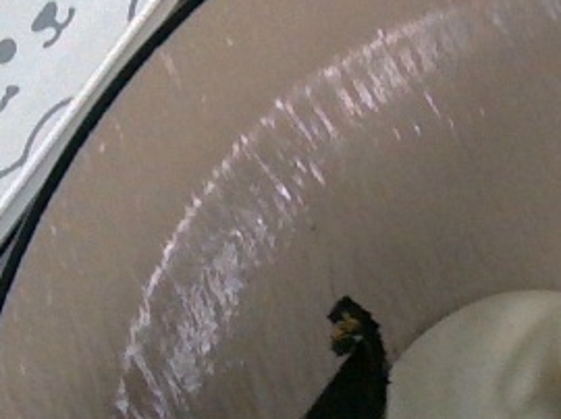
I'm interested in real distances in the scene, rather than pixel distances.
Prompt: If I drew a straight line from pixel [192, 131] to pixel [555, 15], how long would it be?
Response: About 0.079 m apart.

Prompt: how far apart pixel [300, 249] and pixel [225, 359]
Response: ~0.028 m

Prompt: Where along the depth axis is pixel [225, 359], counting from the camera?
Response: It's roughly 0.179 m from the lens.

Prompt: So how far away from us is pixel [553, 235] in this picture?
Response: I'd say 0.152 m.

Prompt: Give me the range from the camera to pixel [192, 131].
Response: It's about 0.181 m away.

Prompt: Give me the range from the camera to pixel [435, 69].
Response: It's about 0.168 m away.

